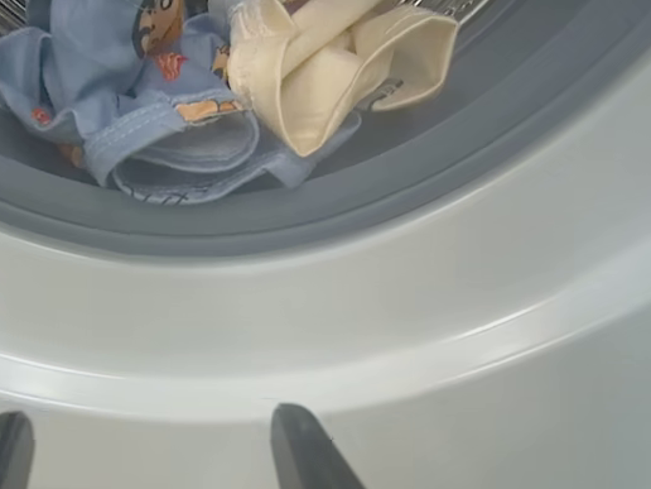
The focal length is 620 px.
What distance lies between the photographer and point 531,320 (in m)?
0.276

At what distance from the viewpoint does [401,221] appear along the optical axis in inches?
9.87

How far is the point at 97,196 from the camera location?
0.233m

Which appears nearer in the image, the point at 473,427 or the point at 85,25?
the point at 85,25

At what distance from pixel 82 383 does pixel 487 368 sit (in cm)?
17.8

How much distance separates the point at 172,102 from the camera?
0.200 metres

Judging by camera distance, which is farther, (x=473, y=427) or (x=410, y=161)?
(x=473, y=427)

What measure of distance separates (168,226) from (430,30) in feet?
0.371

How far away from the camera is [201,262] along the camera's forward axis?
9.76 inches

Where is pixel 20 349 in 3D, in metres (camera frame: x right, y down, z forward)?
(-0.136, 0.047, 0.258)

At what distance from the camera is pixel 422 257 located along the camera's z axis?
0.262m

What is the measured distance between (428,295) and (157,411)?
0.131m

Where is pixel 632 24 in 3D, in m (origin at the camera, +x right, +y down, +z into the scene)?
(0.089, -0.064, 0.215)

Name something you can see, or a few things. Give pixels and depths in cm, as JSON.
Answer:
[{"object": "blue printed garment", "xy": [95, 76], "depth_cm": 20.8}]

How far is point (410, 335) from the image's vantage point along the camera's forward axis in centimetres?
28.3

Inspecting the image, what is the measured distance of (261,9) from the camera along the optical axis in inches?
9.05

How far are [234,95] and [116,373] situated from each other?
0.467ft
